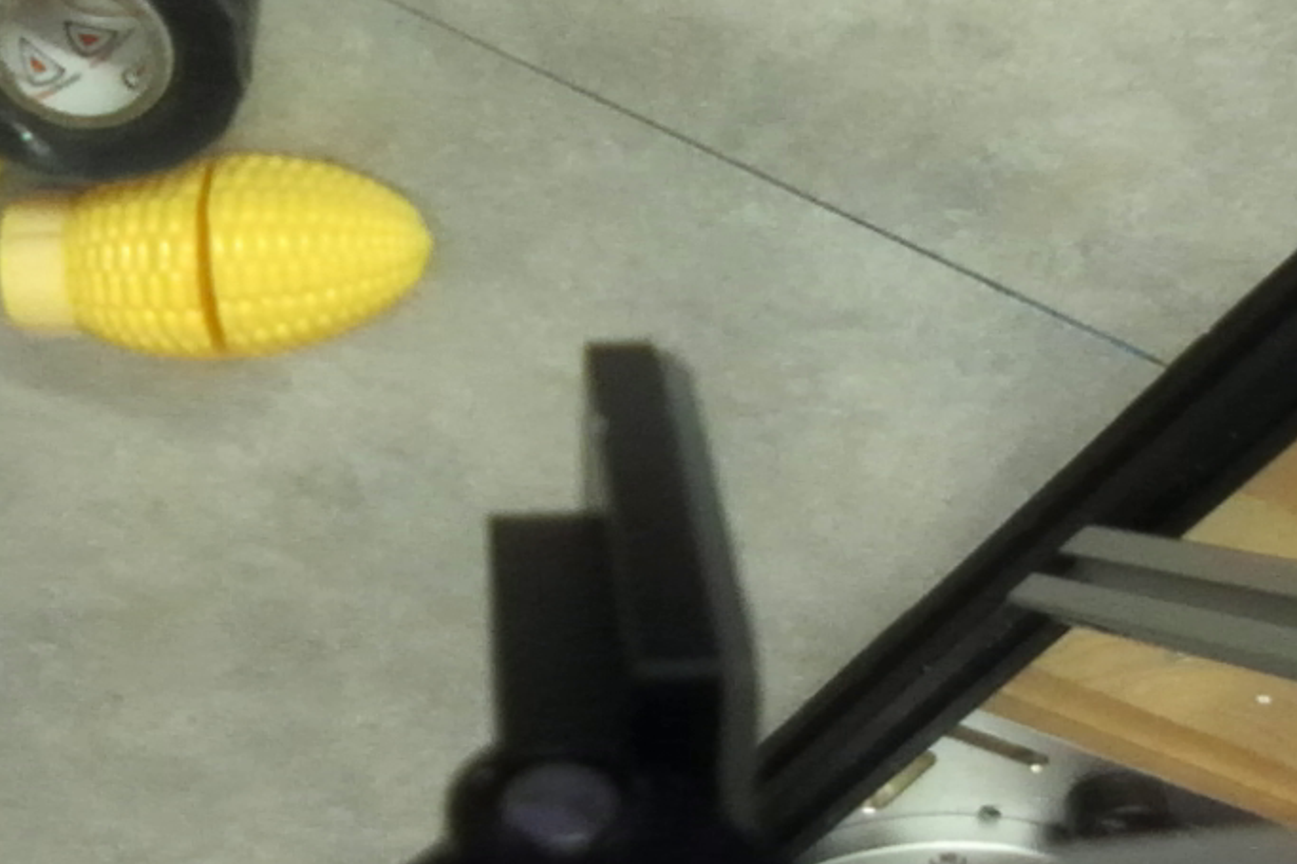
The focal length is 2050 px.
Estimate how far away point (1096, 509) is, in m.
0.431
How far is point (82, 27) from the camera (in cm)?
33.4
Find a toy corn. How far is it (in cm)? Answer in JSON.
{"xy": [221, 257], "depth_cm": 36.2}
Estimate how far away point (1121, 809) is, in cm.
51.0
